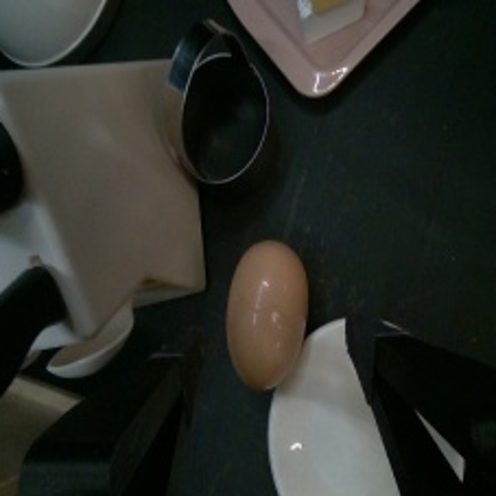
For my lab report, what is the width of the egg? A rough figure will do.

0.05 meters

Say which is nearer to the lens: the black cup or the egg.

the egg

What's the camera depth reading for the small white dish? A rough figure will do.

0.19 meters

